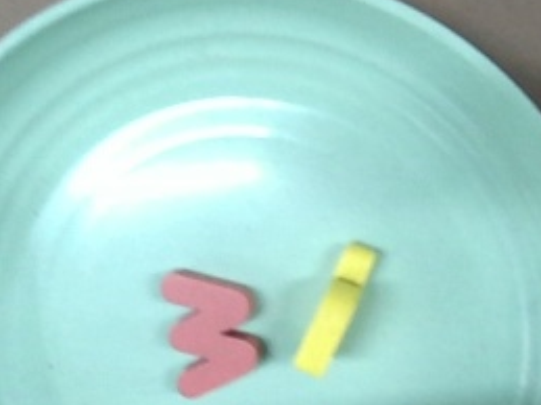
The thin yellow letter at (337, 312) and the point at (324, 241) sit about 0.8 inches from each other.
The point at (209, 92) and the point at (429, 297) sit about 3.2 inches from each other.
The point at (172, 1) and the point at (439, 122) sit about 2.8 inches from each other.
The point at (366, 36) and the point at (32, 301) sit about 4.7 inches from each other.
The depth of the thin yellow letter at (337, 312) is 8.3 inches.
Relative to the camera, the point at (439, 122) sits at a depth of 8.1 inches.
The camera is separated from the point at (324, 241) by 8.7 inches.
In this image, the depth of the point at (429, 297) is roughly 8.6 inches.
